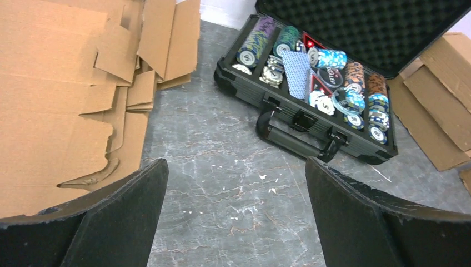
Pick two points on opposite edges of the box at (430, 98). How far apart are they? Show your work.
True span ~ 22.7 cm
Opposite edges: (430, 47), (430, 159)
Apparent span = 159 - 47 = 112 px
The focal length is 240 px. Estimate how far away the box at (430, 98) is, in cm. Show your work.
Distance from the camera = focal length * true span / apparent span = 240 * 22.7 / 112 = 48.6 cm
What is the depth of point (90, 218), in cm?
7.2
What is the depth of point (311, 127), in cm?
39.7
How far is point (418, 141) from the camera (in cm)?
51.6
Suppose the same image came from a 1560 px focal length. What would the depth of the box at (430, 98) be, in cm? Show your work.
Distance from the camera = focal length * true span / apparent span = 1560 * 22.7 / 112 = 316.2 cm
